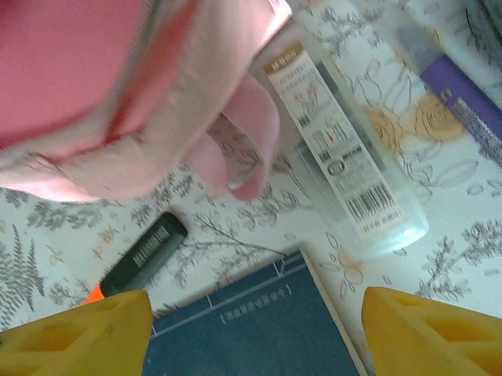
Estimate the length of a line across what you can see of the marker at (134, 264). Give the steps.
Real span ≈ 2.4 cm
Opposite edges: (124, 255), (151, 279)
Span in pixels = √((151 − 124)² + (279 − 255)²) = 36 px
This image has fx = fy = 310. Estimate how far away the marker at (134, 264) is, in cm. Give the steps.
Depth = focal length × real span ÷ span in pixels = 310 × 2.4 ÷ 36 = 20.7 cm
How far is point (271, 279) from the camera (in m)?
0.176
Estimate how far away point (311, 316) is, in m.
0.163
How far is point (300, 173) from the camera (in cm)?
16.8
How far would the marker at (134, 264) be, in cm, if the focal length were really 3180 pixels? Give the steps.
Depth = focal length × real span ÷ span in pixels = 3180 × 2.4 ÷ 36 = 212.0 cm
